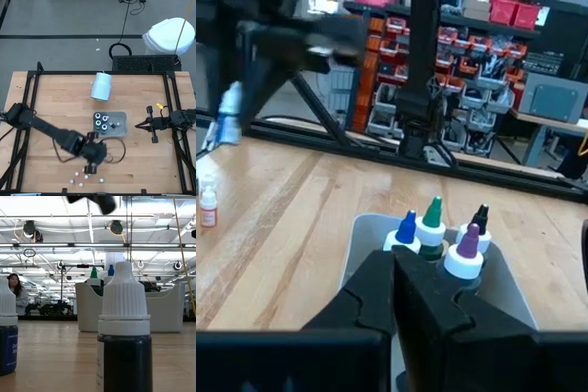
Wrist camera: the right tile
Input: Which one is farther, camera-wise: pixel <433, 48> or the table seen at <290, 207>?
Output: pixel <433, 48>
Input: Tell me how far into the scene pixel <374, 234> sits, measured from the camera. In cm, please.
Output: 35.1
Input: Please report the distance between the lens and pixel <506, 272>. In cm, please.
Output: 29.3
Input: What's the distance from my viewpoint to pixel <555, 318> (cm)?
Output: 39.3
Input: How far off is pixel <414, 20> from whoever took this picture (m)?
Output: 0.580
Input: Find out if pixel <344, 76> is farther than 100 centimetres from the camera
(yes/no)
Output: yes
